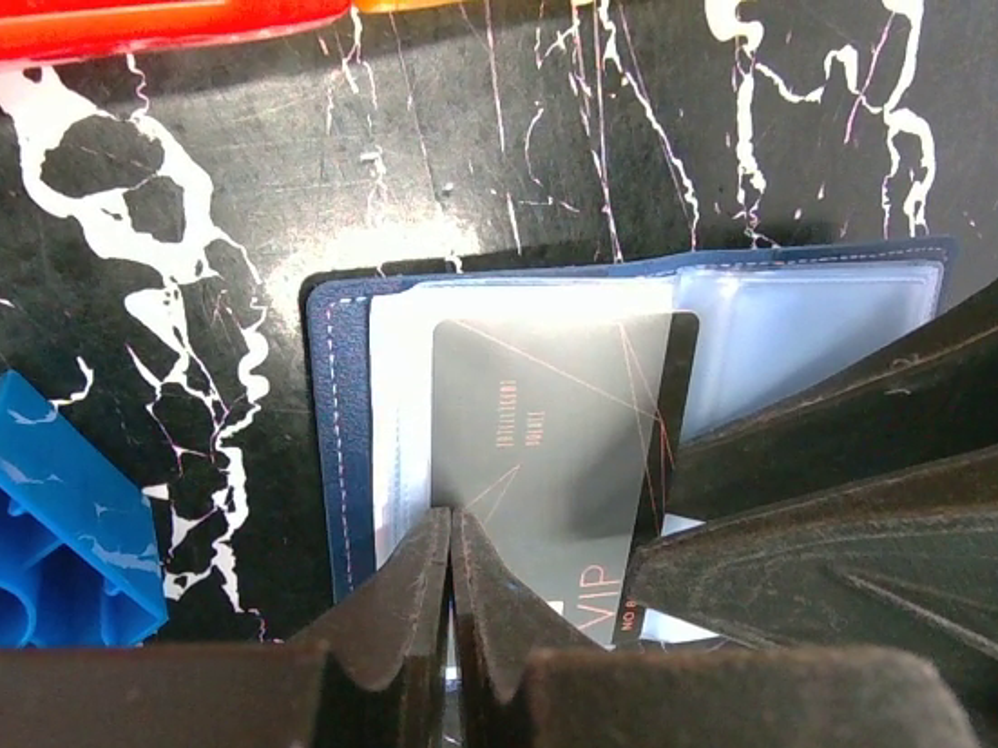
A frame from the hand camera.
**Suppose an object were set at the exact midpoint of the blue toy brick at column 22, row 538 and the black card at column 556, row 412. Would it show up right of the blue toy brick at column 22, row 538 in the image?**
yes

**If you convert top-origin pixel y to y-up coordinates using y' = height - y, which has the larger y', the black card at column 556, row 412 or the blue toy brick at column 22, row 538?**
the black card

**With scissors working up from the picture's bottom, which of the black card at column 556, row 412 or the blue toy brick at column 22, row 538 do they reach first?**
the blue toy brick

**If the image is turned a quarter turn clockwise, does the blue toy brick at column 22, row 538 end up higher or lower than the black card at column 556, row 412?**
higher

